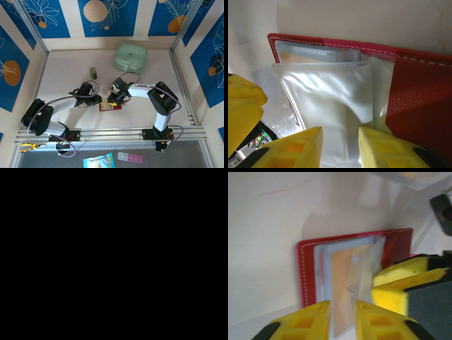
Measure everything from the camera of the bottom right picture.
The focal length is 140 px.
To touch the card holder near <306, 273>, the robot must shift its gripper 3 centimeters left, 2 centimeters up and 2 centimeters forward.
